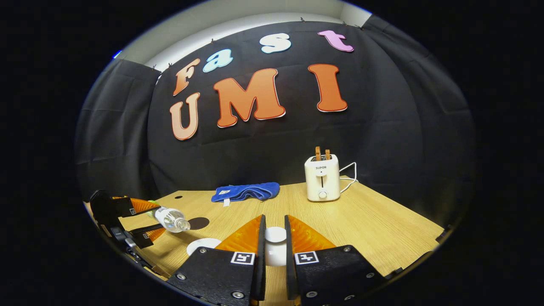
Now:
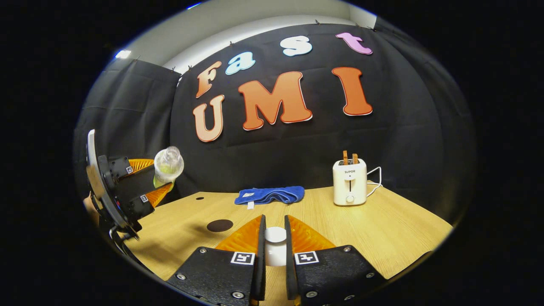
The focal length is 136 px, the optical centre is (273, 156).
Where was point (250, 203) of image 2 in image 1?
[226, 200]
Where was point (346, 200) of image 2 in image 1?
[318, 196]
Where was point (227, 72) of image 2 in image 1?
[204, 69]
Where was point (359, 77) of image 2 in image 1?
[336, 74]
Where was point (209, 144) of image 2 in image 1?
[185, 142]
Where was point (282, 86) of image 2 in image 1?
[257, 83]
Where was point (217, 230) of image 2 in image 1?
[194, 228]
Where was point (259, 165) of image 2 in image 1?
[233, 163]
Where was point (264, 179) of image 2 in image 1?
[238, 176]
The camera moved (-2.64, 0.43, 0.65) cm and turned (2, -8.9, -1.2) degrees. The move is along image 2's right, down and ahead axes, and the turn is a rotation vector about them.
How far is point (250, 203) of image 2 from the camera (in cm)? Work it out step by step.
Match in image 1: (226, 200)
Lens distortion: too large to triangulate
Depth by eye ≈ 57.0 cm
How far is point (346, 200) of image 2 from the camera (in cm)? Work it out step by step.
Match in image 1: (318, 196)
Lens distortion: too large to triangulate
Depth by eye ≈ 38.1 cm
